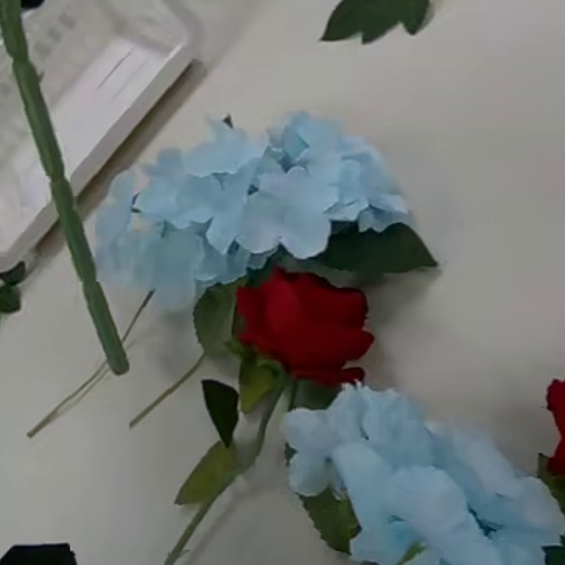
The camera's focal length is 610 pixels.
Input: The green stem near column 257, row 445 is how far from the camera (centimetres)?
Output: 41.5 centimetres.
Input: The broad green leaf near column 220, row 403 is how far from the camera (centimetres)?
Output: 39.1 centimetres.
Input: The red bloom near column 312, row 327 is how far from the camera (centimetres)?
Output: 35.9 centimetres.
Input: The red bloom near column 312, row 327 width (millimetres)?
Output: 87 millimetres.
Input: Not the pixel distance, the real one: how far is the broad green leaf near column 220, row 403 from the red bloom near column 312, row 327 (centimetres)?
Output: 8.6 centimetres.
